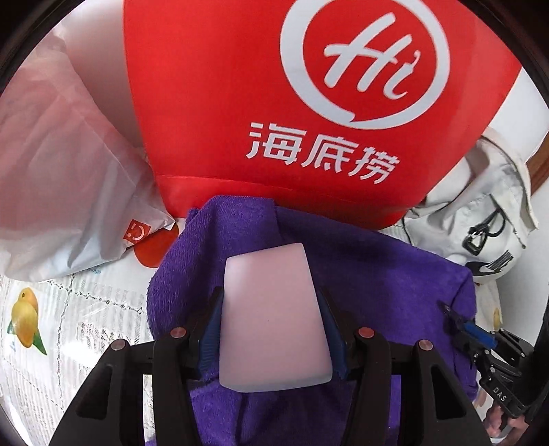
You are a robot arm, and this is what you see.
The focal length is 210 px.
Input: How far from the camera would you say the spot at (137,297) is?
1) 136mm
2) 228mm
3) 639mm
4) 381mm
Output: 1
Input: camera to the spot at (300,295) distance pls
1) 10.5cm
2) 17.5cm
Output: 1
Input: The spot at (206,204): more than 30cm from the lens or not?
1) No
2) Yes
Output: 1
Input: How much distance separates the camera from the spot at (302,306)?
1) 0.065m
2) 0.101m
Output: 2
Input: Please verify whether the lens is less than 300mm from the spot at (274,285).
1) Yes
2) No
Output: 1
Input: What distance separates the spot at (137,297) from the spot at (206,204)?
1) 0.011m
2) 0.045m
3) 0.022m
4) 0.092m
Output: 4
